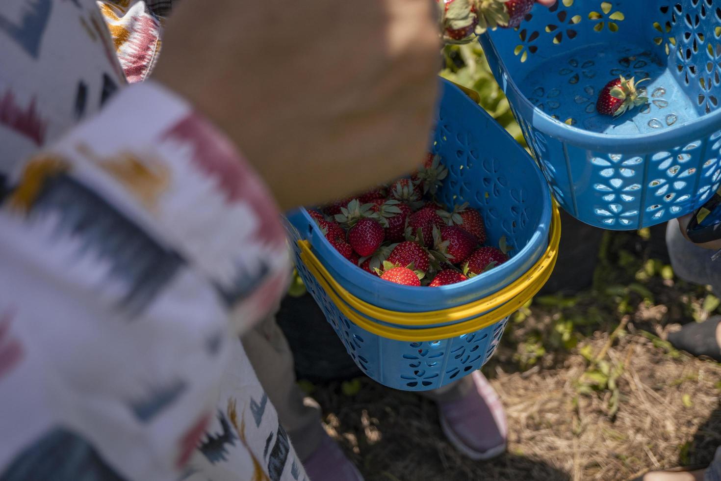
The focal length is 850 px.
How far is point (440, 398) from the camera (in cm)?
96.8
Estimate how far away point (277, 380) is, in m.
0.820
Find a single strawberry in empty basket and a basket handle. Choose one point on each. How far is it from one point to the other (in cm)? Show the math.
Single strawberry in empty basket: pixel (619, 96), depth ≈ 78.4 cm
Basket handle: pixel (447, 315), depth ≈ 64.2 cm
Gap in the image plane ≈ 25.5 cm
Depth gap = 78.4 - 64.2 = 14.2 cm
Distance = sqrt(gap in the image plane^2 + depth gap^2) = sqrt(25.5^2 + 14.2^2) = 29.2 cm
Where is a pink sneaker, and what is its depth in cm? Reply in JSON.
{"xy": [476, 421], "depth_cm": 95.1}
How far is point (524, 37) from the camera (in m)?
0.823
